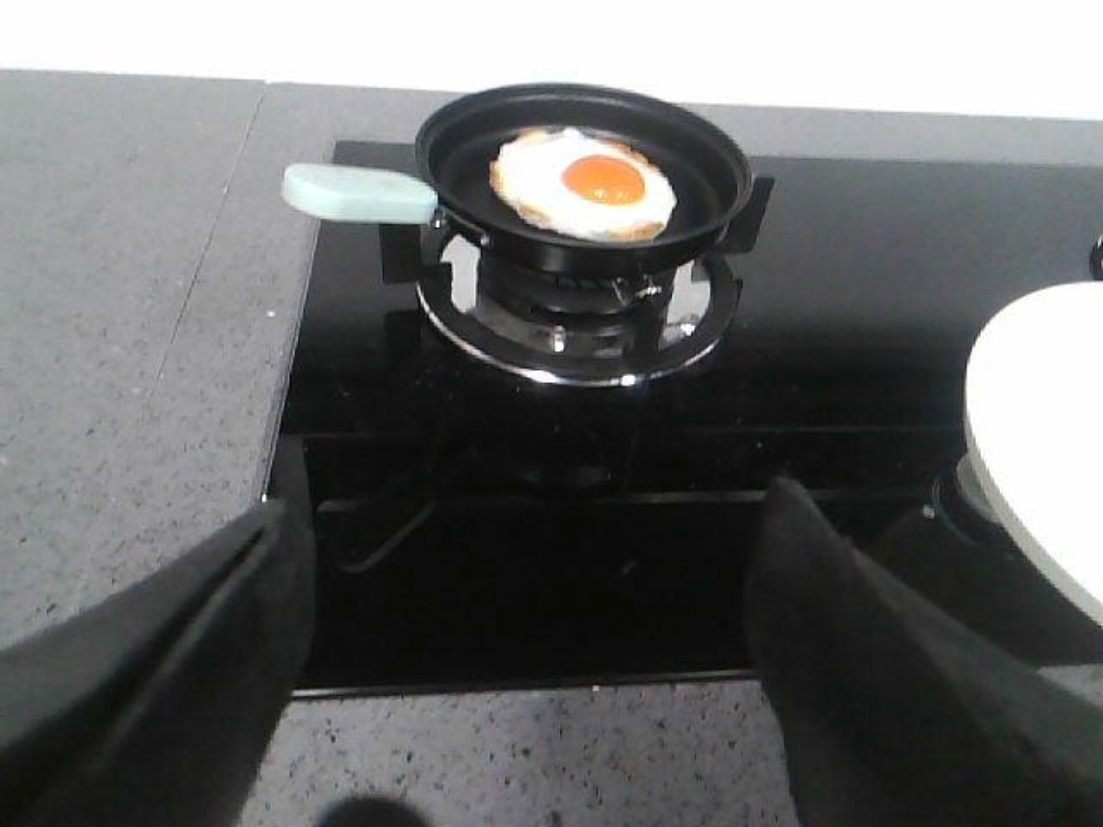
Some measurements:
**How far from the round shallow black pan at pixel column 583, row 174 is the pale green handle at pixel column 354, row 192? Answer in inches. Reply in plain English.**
The distance of the pale green handle at pixel column 354, row 192 from the round shallow black pan at pixel column 583, row 174 is about 5.5 inches.

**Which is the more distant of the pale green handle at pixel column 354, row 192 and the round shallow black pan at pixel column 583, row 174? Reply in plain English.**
Between the pale green handle at pixel column 354, row 192 and the round shallow black pan at pixel column 583, row 174, the greater distance from the camera belongs to the round shallow black pan.

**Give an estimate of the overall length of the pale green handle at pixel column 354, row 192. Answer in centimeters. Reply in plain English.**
The true length of the pale green handle at pixel column 354, row 192, not its pixel size, is 6.3 centimeters.

